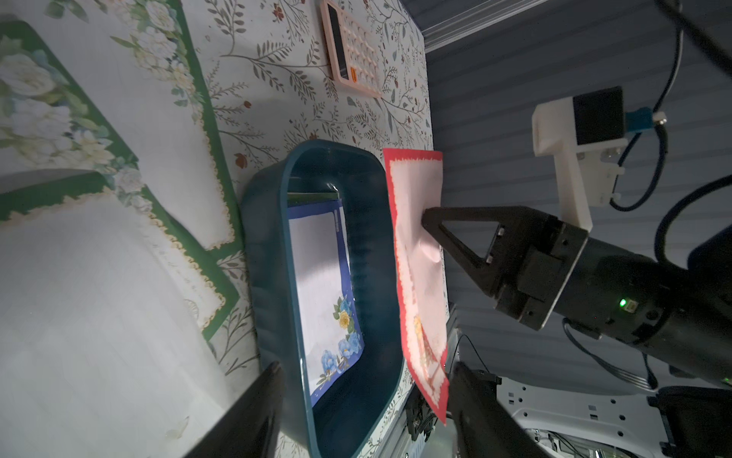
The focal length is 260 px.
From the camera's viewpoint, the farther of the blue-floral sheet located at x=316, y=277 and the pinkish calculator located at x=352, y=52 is the pinkish calculator.
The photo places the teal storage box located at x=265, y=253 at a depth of 17.9 centimeters.
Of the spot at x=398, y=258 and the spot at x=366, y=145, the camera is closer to the spot at x=398, y=258.
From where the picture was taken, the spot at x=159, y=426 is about 15.2 centimeters away.
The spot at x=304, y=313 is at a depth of 23.6 centimeters.
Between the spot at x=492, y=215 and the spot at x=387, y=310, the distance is 17.5 centimeters.
